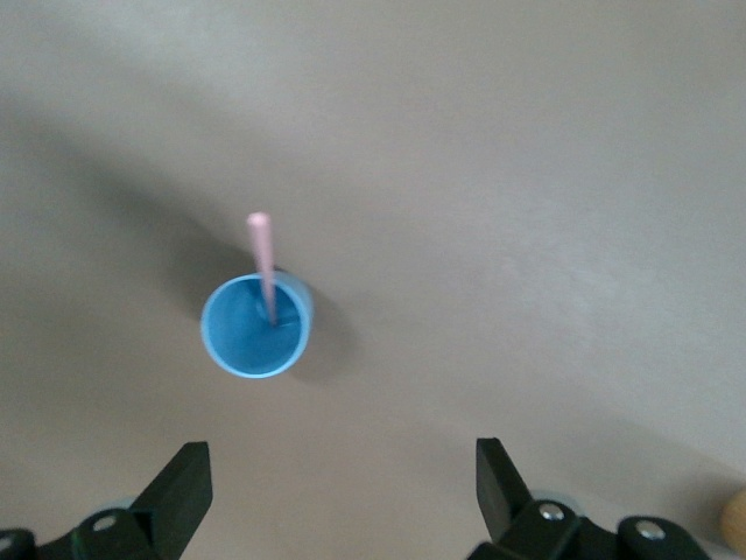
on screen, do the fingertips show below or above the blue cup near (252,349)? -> below
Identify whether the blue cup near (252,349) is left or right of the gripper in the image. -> left
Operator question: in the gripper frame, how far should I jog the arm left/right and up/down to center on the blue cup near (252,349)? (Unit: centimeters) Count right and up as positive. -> -9.3, -2.4
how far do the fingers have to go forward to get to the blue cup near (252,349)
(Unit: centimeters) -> 22.2
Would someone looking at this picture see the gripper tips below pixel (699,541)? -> no
